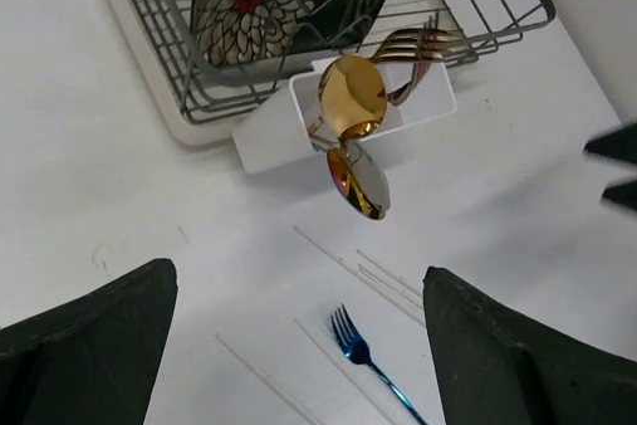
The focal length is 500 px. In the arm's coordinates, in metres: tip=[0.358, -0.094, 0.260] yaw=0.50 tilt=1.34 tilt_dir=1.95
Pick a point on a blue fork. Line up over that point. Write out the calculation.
Blue fork: at (351, 342)
Going straight down, the gripper lands at: (154, 370)
Offset right in the picture ≈ 0.161 m
Offset up in the picture ≈ 0.034 m
Picture right, in the arm's axes = (cos(yaw), sin(yaw)) = (cos(0.50), sin(0.50)) = (0.878, 0.479)
Picture up, in the arm's axes = (-sin(yaw), cos(yaw)) = (-0.479, 0.878)
Move = offset right × picture right + offset up × picture up = 0.161 × (0.878, 0.479) + 0.034 × (-0.479, 0.878) = (0.125, 0.107) m
Goal = tip + move = (0.358, -0.094) + (0.125, 0.107) = (0.483, 0.013) m
Length of the move = √(0.125² + 0.107²) = 0.165 m
Lined up to begin with (within 0.02 m)? 0.165 ≥ 0.02, so no
